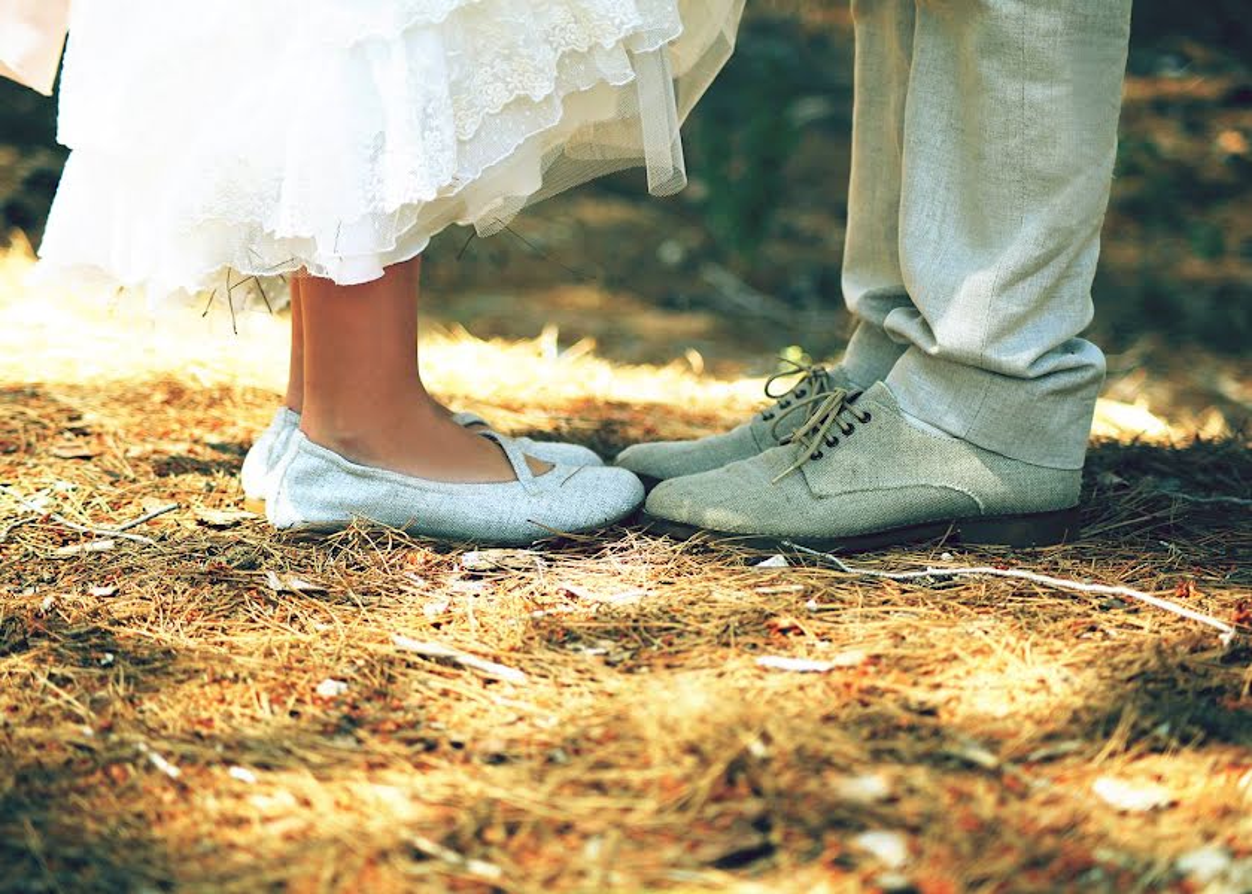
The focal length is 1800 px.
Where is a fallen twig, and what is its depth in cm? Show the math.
Position in the image: (1032, 577)
Edge pixels: (790, 546), (1237, 631)
Span in pixels = sqrt((1237 - 790)^2 + (631 - 546)^2) = 455 px
True span ≈ 27.4 cm
Distance from the camera = focal length * true span / span in pixels = 1800 * 27.4 / 455 = 108.4 cm
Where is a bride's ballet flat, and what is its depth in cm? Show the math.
Position in the image: (447, 504)
Edge pixels: (272, 492), (638, 504)
Span in pixels = sqrt((638 - 272)^2 + (504 - 492)^2) = 366 px
True span ≈ 25.3 cm
Distance from the camera = focal length * true span / span in pixels = 1800 * 25.3 / 366 = 124.4 cm
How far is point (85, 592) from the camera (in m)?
1.159
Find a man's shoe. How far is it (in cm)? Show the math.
Position in the image: (871, 487)
Edge pixels: (656, 487), (1076, 487)
Span in pixels = 1076 - 656 = 420 px
True span ≈ 28.9 cm
Distance from the camera = focal length * true span / span in pixels = 1800 * 28.9 / 420 = 123.9 cm
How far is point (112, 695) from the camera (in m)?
1.045
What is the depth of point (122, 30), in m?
1.149
